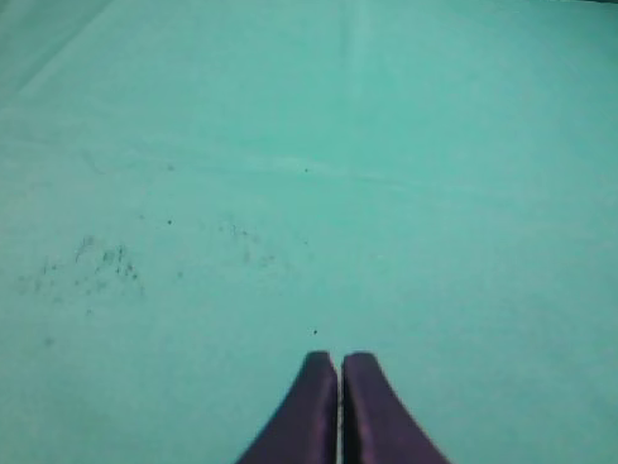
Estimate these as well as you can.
Operator: What's the depth to the spot at <552, 226>?
Robot: The camera is 357mm from the spot at <552, 226>.
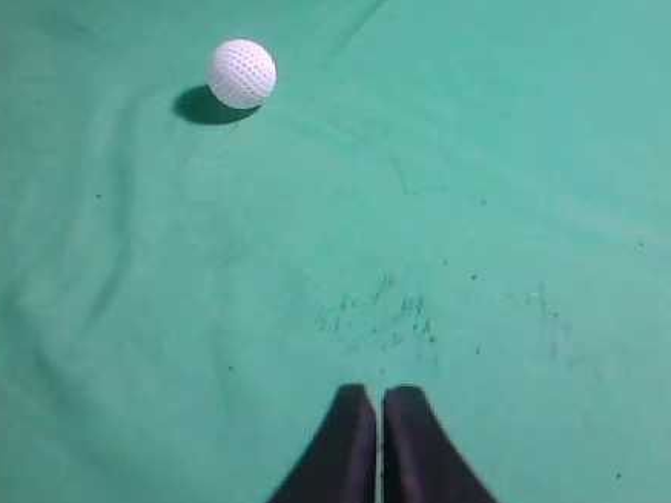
Operator: What's the depth to the spot at <122, 121>?
Robot: The camera is 465mm from the spot at <122, 121>.
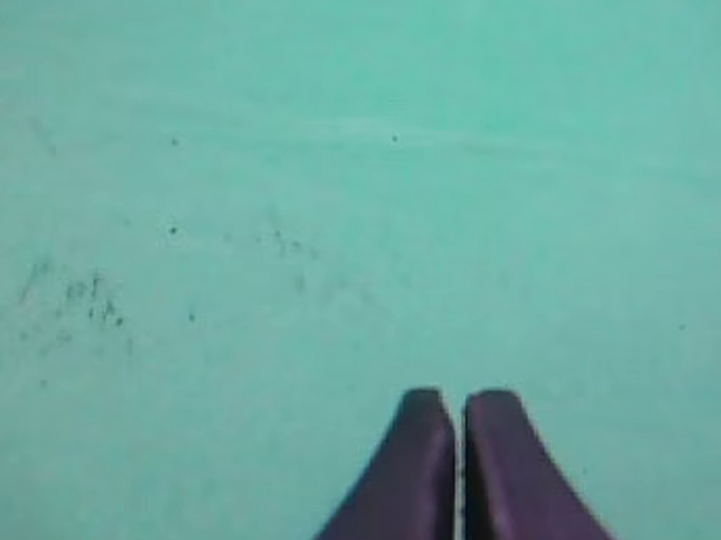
Operator: What's the depth to the spot at <616, 212>?
Robot: The camera is 362mm from the spot at <616, 212>.
